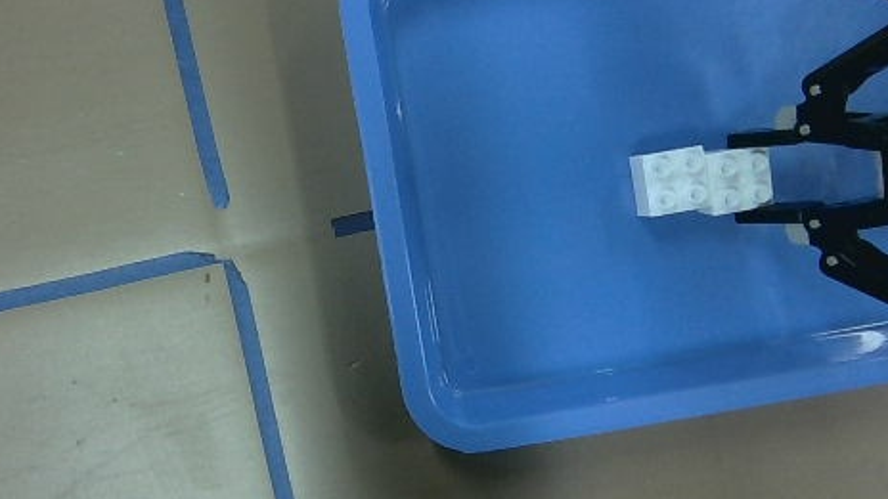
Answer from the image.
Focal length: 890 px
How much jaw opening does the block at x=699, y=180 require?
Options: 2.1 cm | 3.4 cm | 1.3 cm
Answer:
3.4 cm
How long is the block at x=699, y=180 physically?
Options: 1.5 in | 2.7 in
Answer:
2.7 in
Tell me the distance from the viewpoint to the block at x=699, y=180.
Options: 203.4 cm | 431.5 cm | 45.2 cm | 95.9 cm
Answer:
45.2 cm
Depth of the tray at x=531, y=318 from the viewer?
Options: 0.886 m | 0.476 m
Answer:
0.476 m
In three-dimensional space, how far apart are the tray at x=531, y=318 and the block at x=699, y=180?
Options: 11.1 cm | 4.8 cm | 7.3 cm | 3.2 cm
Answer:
11.1 cm
